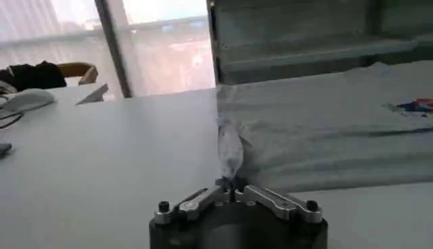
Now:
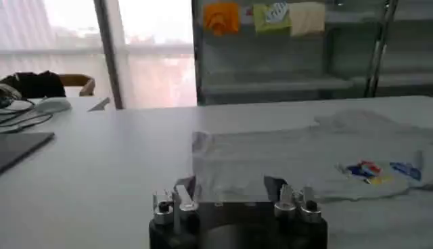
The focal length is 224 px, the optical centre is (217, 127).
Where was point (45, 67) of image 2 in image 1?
[46, 57]
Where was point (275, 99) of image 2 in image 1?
[307, 73]
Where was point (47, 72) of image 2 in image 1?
[44, 62]
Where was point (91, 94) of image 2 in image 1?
[94, 84]
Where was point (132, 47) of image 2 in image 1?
[136, 27]
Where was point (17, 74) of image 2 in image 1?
[10, 68]
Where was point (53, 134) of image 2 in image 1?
[10, 146]
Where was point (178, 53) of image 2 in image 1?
[188, 28]
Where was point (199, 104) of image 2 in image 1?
[220, 85]
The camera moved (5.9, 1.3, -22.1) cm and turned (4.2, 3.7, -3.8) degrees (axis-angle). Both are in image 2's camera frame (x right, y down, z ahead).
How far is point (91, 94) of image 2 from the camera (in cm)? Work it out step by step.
Same point in image 1: (94, 84)
Lens distortion: small
With the camera's turn undone = (94, 84) rotated by (-4.2, -3.7, 3.8) degrees = (79, 91)
Shift in x = 79 − 91 = -12 px
Pixels from centre = 79 − 217 = -138 px
Depth = (focal length × move right − pixels from centre × move ahead) ÷ shift = (224 × 5.9 − (-138) × (-22.1)) ÷ (-12) = (1321.6 − 3049.8) ÷ (-12) = -1728.2 ÷ (-12) = 144.0 cm
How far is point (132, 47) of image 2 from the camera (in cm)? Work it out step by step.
Same point in image 1: (136, 27)
Lens distortion: small
With the camera's turn undone = (136, 27) rotated by (-4.2, -3.7, 3.8) degrees = (128, 38)
Shift in y = 38 − 47 = -9 px, too small to triangulate
Depth by eye ≈ 173.9 cm
